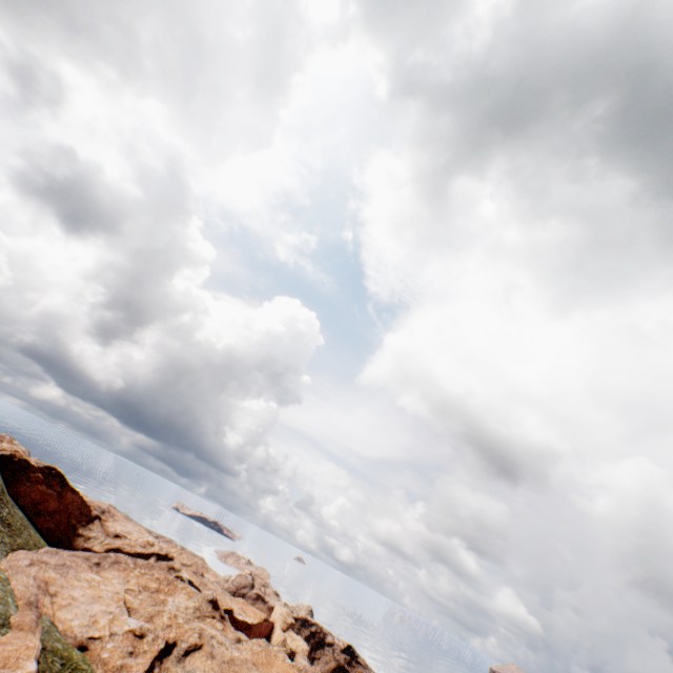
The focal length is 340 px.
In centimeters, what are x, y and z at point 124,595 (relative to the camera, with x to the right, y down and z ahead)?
(-2641, 3230, 4194)

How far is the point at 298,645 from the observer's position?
71.9m

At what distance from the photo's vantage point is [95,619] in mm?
34781

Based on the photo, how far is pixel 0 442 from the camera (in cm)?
5403

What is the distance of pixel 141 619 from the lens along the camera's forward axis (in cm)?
3912

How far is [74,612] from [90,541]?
3278 centimetres

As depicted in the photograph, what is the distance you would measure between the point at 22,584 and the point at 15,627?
7.73 metres

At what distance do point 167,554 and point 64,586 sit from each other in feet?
135

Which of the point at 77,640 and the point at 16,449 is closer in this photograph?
the point at 77,640

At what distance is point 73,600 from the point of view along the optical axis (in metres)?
35.8

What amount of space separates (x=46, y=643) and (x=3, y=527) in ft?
66.6

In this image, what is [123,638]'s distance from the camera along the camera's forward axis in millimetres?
34031

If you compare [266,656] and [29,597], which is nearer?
[29,597]

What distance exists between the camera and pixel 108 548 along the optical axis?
62.1 m

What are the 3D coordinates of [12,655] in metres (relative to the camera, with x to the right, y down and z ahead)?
(-21.06, 20.72, 21.84)

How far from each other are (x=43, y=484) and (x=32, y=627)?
35.9 m

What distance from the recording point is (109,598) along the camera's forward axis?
131ft

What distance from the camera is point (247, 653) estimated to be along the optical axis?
45.4 m

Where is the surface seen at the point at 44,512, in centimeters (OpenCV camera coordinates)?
(-4732, 2856, 5456)

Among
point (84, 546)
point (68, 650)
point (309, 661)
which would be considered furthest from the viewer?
point (309, 661)

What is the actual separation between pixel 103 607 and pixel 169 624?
754cm

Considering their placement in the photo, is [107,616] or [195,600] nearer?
[107,616]

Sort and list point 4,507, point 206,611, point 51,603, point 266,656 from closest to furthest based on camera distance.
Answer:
point 51,603 < point 4,507 < point 266,656 < point 206,611
